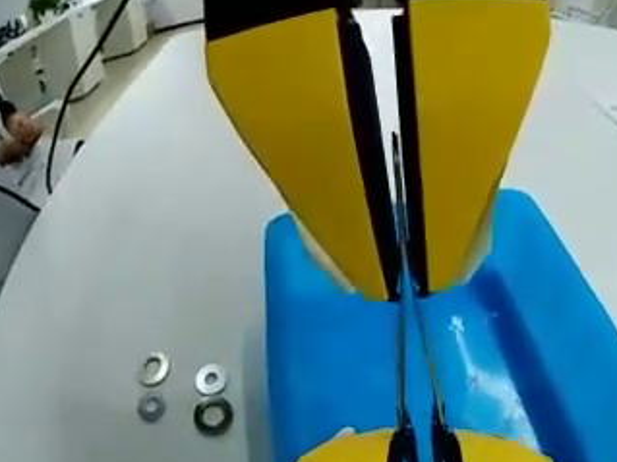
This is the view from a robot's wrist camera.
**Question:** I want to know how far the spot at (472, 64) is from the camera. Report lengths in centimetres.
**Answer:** approx. 4.9 centimetres

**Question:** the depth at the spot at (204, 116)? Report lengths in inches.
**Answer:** approx. 15.8 inches

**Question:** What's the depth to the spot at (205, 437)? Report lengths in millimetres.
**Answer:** approx. 160 millimetres

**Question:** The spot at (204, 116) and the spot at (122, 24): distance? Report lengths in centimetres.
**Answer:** approx. 422.6 centimetres

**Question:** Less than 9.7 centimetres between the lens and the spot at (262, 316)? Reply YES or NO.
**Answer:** NO

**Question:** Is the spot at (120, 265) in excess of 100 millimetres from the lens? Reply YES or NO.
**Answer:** YES

